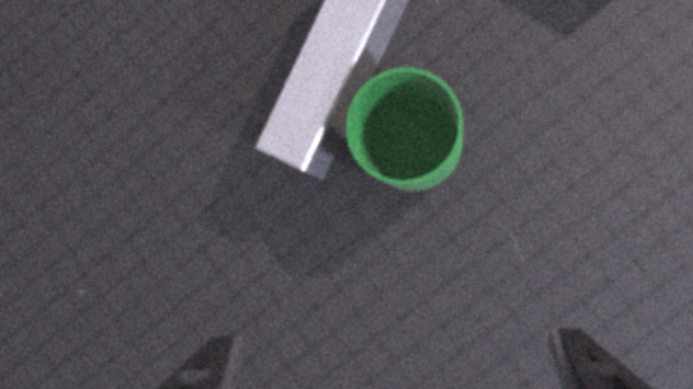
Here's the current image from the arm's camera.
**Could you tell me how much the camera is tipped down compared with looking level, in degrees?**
78 degrees

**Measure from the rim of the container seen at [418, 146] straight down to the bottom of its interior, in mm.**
32 millimeters

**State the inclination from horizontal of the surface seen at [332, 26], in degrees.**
0 degrees

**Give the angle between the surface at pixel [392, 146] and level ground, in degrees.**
0 degrees

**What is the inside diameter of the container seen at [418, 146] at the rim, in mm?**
34 millimeters

